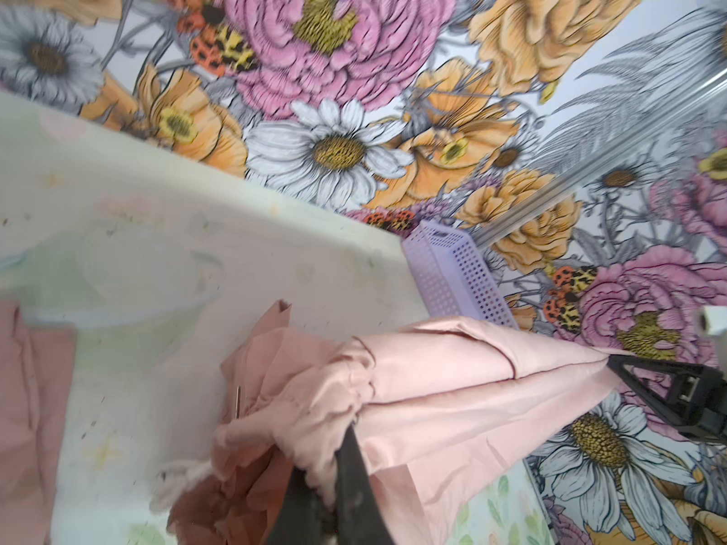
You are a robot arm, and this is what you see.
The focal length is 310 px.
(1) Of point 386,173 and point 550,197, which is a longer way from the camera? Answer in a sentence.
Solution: For point 386,173 versus point 550,197, the deeper object is point 550,197.
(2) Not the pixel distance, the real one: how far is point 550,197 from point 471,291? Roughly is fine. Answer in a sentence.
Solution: Point 550,197 and point 471,291 are 307 mm apart.
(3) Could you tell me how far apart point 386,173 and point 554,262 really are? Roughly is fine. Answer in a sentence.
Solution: The direct distance between point 386,173 and point 554,262 works out to 497 mm.
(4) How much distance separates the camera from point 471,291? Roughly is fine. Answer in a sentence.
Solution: The depth at point 471,291 is 952 mm.
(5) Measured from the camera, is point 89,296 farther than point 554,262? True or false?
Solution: false
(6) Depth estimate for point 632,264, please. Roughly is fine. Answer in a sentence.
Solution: Point 632,264 is at a depth of 736 mm.
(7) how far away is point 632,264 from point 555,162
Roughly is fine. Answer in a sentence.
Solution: The distance from point 555,162 to point 632,264 is 267 mm.
